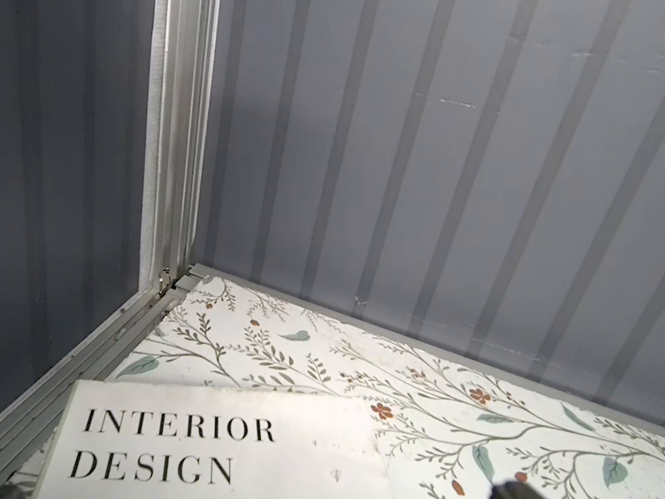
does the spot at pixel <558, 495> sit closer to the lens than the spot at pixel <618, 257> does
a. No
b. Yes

b.

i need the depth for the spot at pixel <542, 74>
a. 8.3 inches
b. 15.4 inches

b.

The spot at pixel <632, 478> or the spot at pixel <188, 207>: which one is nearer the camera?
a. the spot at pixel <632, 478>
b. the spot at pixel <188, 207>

a.

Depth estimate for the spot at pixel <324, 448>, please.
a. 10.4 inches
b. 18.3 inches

a.

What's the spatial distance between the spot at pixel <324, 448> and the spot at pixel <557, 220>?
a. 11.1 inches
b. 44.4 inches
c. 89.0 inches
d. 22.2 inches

a.

